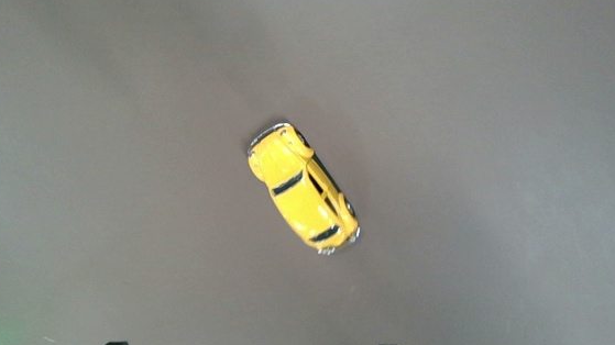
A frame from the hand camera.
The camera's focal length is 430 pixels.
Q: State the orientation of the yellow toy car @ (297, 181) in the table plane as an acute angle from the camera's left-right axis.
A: approximately 55°
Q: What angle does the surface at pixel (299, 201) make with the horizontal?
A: approximately 5°
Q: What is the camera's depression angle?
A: approximately 71°
